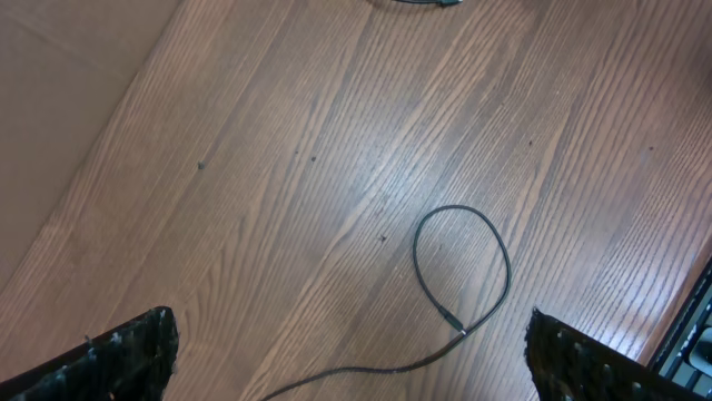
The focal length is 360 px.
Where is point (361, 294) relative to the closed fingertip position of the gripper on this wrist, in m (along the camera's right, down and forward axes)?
(0.005, 0.080, 0.348)

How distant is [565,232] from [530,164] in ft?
0.290

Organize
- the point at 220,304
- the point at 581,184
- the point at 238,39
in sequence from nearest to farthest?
the point at 581,184 → the point at 220,304 → the point at 238,39

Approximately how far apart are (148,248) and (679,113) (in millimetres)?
681

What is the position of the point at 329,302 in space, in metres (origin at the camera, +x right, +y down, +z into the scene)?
(-0.034, 0.125, 0.447)

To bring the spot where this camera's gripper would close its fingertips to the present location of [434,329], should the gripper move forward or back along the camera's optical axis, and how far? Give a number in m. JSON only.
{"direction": "forward", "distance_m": 0.331}

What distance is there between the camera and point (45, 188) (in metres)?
0.494

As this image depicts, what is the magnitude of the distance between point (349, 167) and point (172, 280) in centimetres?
28.0

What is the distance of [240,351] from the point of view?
1.499ft

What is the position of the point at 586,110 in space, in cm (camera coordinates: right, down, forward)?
(27.3, -10.7, 42.7)

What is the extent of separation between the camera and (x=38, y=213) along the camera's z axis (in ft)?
1.653

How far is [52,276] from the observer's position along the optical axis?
508 mm

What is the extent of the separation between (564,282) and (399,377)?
0.220 m

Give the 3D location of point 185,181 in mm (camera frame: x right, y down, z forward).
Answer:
(-235, -28, 493)

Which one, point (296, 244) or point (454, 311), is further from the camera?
point (296, 244)

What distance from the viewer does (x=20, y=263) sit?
517mm

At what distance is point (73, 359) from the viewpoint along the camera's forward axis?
6.4 cm

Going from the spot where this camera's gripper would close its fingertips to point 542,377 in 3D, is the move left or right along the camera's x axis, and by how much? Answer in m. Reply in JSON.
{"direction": "right", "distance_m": 0.046}

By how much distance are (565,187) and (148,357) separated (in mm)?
451

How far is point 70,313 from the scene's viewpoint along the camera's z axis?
498 millimetres

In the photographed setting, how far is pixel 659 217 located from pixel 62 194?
2.549 feet

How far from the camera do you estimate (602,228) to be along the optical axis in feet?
1.350

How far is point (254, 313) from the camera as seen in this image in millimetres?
459

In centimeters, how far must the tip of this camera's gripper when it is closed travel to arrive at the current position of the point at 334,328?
36.9

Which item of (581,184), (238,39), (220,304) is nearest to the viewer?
(581,184)

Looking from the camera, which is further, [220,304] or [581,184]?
[220,304]

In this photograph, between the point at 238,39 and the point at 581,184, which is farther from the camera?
the point at 238,39
